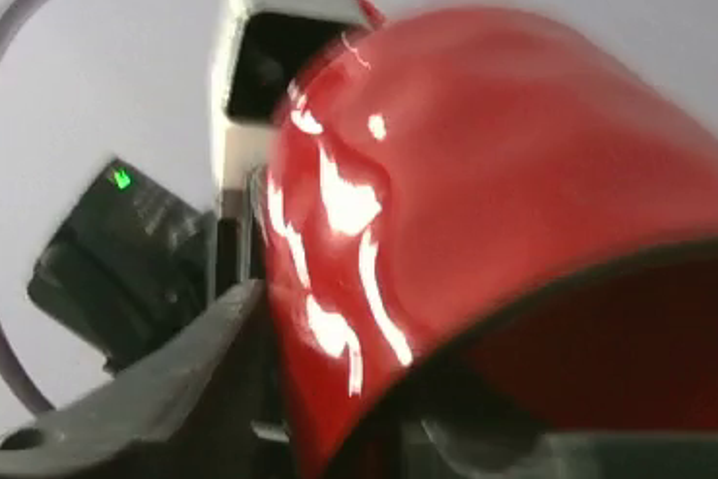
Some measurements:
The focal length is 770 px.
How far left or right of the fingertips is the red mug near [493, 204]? right 24 mm
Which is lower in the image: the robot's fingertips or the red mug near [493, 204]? the robot's fingertips
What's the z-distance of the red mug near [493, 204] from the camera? approximately 96 mm
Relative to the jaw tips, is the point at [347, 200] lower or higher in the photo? higher
